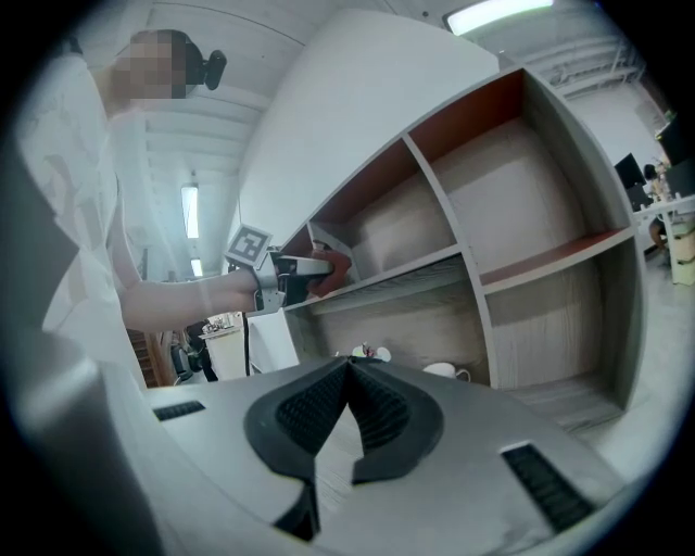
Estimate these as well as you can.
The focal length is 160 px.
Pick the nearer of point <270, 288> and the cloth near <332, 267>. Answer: point <270, 288>
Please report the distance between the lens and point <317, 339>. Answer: 26.8 inches
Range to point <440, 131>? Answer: 8.6 inches
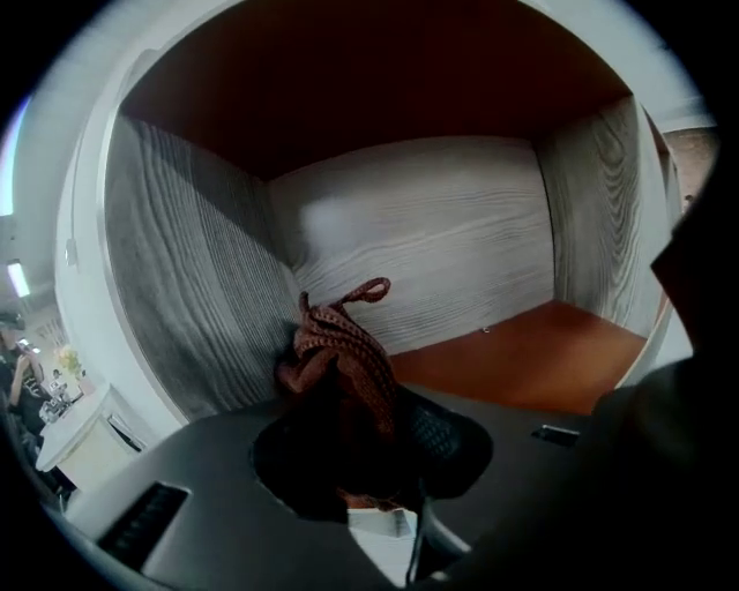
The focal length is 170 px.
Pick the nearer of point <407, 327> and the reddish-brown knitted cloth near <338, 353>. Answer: the reddish-brown knitted cloth near <338, 353>
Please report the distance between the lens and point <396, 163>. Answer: 5.2 inches
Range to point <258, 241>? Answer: 4.5 inches
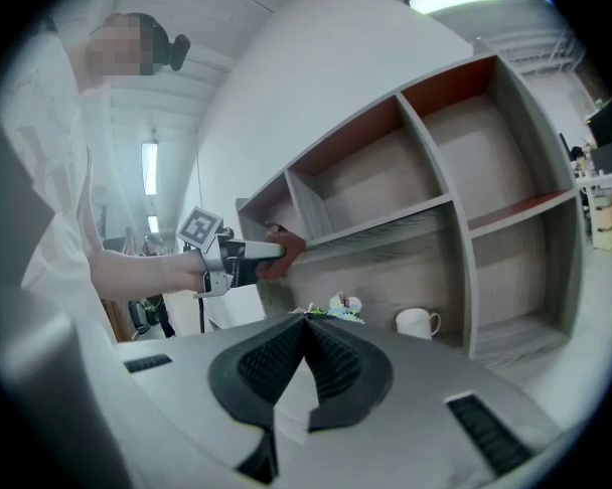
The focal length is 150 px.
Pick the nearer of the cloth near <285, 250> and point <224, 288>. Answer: point <224, 288>
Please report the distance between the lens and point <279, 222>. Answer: 24.6 inches
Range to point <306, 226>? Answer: 14.9 inches
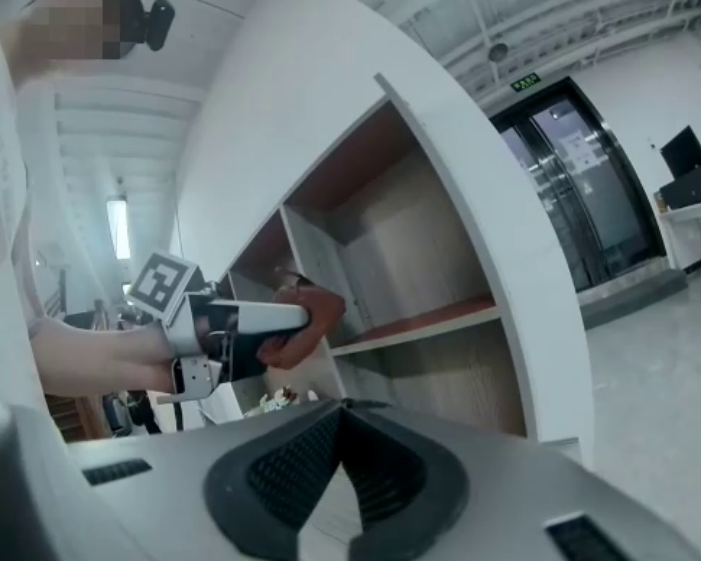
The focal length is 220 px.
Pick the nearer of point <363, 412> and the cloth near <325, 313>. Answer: point <363, 412>
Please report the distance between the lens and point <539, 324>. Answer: 10.0 inches
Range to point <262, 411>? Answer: 27.0 inches
